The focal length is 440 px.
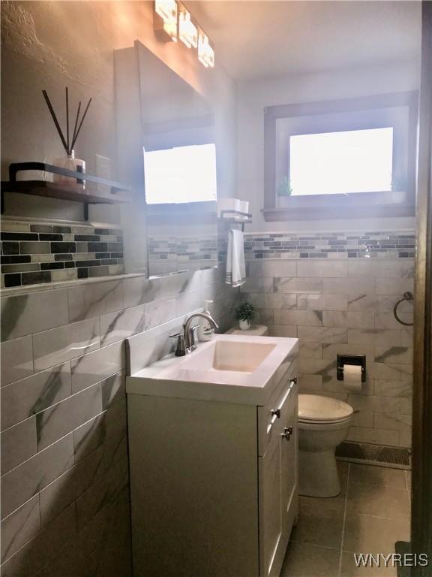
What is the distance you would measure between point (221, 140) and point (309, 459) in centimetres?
200

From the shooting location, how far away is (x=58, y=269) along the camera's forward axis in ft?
4.21

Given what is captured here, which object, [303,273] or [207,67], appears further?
[303,273]

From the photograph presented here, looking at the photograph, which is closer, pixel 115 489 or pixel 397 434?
pixel 115 489

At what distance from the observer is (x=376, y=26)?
2.32 m

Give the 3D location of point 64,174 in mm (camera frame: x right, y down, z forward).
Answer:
(-415, -311, 1198)

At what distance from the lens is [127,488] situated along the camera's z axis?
5.45ft

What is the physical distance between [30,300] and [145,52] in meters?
1.17

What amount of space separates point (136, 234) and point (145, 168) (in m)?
0.29

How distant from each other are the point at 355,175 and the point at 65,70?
6.98ft

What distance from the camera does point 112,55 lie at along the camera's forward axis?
1.57 metres

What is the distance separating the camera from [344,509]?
93.8 inches

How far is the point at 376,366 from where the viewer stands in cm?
287

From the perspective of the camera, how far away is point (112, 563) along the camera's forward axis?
1.58 meters

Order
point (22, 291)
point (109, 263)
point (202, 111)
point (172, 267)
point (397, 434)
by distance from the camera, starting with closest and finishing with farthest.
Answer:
1. point (22, 291)
2. point (109, 263)
3. point (172, 267)
4. point (202, 111)
5. point (397, 434)

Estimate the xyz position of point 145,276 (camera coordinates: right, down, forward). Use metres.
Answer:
(-0.29, -0.05, 1.76)

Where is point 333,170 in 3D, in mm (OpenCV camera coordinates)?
(799, -799, 2984)

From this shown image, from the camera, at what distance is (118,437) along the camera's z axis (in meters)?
1.60

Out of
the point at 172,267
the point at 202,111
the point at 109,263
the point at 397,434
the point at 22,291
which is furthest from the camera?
the point at 397,434

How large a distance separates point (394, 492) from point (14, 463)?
223 cm

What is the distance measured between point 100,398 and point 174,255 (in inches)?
30.7

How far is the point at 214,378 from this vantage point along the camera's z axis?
1.59 metres

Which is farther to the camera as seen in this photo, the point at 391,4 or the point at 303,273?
the point at 303,273
